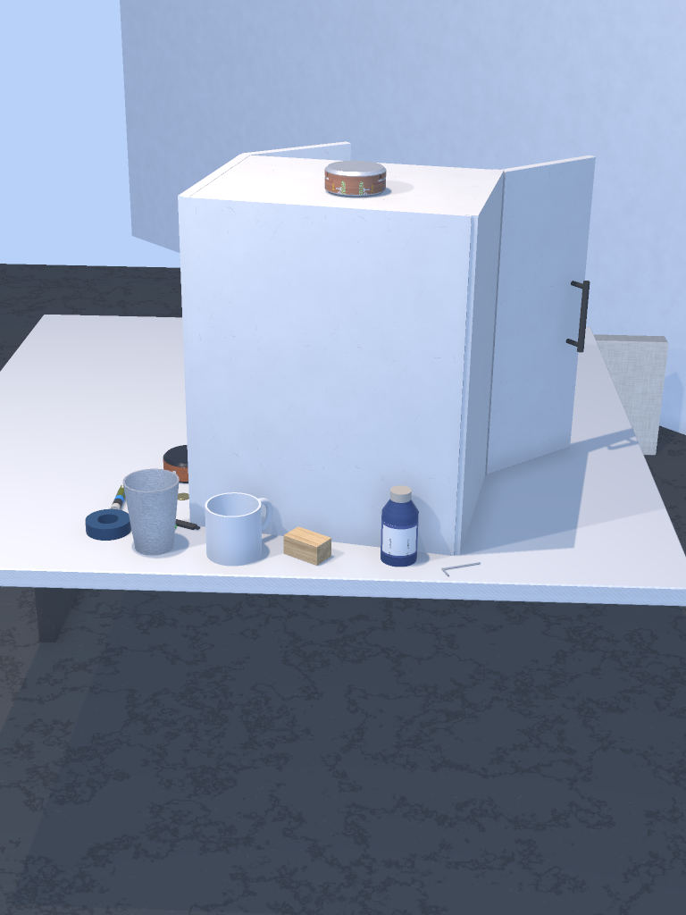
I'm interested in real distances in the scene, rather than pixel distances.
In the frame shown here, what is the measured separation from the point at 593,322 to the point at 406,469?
3.115 m

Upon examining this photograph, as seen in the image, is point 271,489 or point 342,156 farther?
point 342,156

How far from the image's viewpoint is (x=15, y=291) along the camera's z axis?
6.145 meters

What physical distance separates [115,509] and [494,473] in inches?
24.64

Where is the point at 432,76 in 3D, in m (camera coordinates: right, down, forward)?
(0.344, -1.461, 5.161)

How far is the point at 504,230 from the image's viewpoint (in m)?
2.051

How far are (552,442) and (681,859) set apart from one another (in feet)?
3.226

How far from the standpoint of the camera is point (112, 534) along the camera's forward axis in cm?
198.8

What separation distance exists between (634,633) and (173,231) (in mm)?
3983

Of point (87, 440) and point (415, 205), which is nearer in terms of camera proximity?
point (415, 205)

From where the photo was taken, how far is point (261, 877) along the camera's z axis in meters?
2.639

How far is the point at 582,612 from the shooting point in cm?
358.7

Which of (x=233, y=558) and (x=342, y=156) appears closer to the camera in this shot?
(x=233, y=558)

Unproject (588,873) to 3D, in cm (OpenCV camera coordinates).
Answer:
(48.5, 82.3, 266.3)

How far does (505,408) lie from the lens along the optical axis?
86.15 inches

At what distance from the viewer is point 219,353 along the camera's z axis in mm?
1915

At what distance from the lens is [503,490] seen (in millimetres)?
2167
